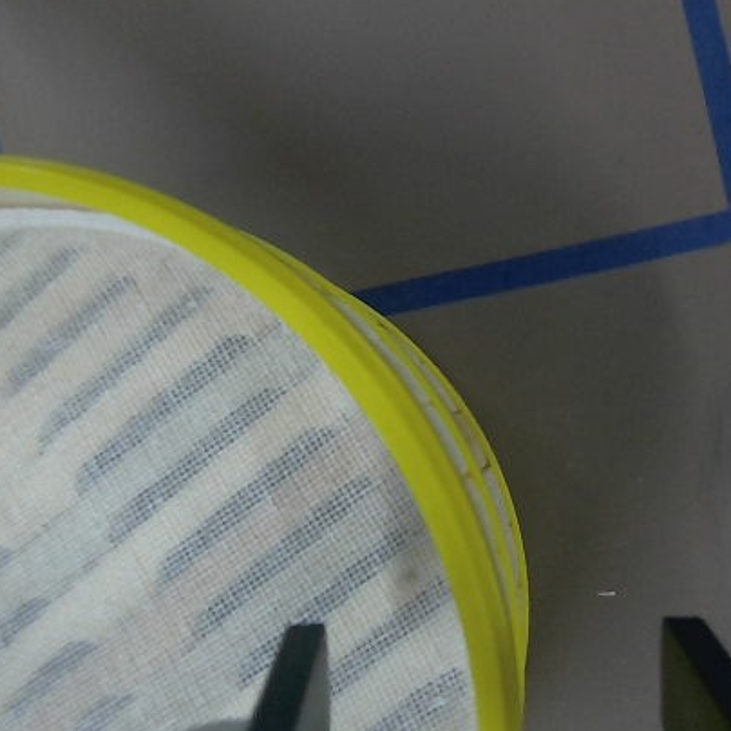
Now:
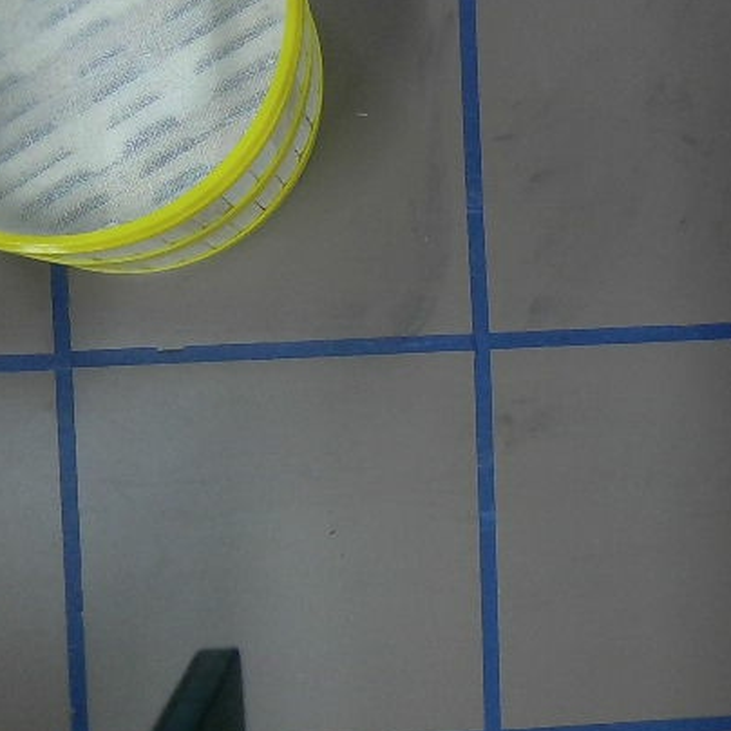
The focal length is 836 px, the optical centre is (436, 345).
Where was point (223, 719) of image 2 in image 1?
on the gripper
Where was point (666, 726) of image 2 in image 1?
out of view
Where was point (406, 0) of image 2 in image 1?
[654, 364]
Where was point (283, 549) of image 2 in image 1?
out of view
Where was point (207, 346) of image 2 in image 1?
out of view
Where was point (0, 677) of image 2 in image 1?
out of view
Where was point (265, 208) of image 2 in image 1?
out of view
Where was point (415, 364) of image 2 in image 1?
out of view
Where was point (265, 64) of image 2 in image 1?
[424, 701]
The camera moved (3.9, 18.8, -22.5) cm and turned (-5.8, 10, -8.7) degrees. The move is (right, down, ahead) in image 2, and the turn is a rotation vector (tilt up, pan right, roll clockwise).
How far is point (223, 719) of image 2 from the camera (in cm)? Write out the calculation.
Match in image 1: it moves with the camera, so can't triangulate
Estimated depth ≈ 13.2 cm
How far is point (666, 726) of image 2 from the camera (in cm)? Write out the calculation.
Match in image 1: out of view, so can't triangulate
Estimated depth ≈ 50.7 cm
